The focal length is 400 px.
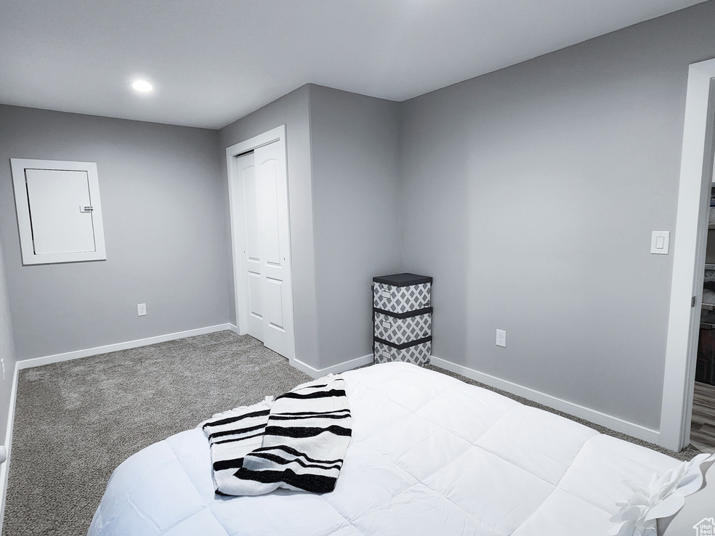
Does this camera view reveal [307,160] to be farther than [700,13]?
Yes

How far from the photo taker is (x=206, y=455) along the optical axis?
1375 millimetres

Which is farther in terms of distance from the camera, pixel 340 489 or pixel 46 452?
pixel 46 452

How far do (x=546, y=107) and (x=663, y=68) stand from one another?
2.05 feet

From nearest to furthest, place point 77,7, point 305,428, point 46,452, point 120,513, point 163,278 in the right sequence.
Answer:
point 120,513, point 305,428, point 77,7, point 46,452, point 163,278

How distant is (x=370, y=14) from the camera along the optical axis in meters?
2.11

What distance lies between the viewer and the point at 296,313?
356 cm

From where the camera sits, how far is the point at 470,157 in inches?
123

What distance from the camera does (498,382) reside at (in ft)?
10.2

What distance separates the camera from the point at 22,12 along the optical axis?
200 cm

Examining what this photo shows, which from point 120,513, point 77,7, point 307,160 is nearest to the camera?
point 120,513

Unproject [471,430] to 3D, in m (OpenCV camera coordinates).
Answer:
(0.42, 0.60, 1.48)

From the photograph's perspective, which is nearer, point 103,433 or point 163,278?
point 103,433

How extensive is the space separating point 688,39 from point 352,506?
8.82ft

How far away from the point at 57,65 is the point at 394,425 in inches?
122

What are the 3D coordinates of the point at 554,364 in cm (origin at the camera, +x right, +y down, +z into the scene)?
(134, 66, 274)

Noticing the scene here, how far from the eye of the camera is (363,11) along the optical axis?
207cm

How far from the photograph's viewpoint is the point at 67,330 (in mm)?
3876

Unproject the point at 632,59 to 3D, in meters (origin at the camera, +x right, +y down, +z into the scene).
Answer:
(1.54, -1.16, 2.27)

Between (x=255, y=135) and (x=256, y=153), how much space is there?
17 centimetres

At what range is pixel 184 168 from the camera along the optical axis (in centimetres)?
444

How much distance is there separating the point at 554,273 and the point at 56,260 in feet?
14.1

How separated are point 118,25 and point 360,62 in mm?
1423
